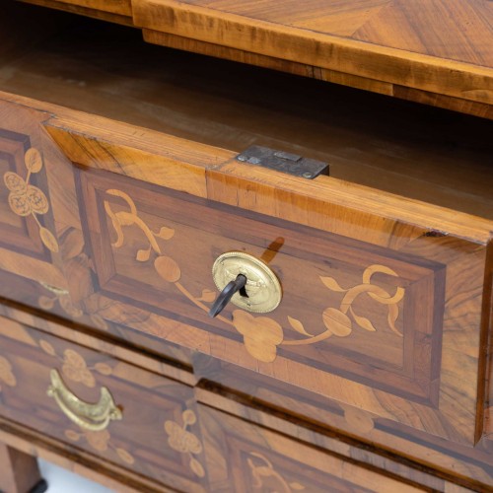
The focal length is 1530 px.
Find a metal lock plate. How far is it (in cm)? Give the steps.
Location: (283, 162)
Opposite edges: (239, 154), (327, 171)
Size in pixels = sqrt((327 - 239)^2 + (171 - 154)^2) = 90 px
True size ≈ 6.8 cm
Depth = focal length * true size / size in pixels = 1530 * 6.8 / 90 = 115.6 cm
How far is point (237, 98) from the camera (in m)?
1.400
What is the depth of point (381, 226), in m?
1.083
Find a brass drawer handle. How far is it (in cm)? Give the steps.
Location: (84, 408)
Opposite edges: (48, 387), (118, 419)
Size in pixels = sqrt((118 - 48)^2 + (419 - 387)^2) = 77 px
True size ≈ 7.7 cm
Depth = focal length * true size / size in pixels = 1530 * 7.7 / 77 = 153.0 cm
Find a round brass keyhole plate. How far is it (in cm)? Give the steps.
Location: (255, 284)
Opposite edges: (218, 257), (277, 305)
Size in pixels = sqrt((277 - 218)^2 + (305 - 257)^2) = 76 px
True size ≈ 5.8 cm
Depth = focal length * true size / size in pixels = 1530 * 5.8 / 76 = 116.8 cm
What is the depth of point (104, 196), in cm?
122.4
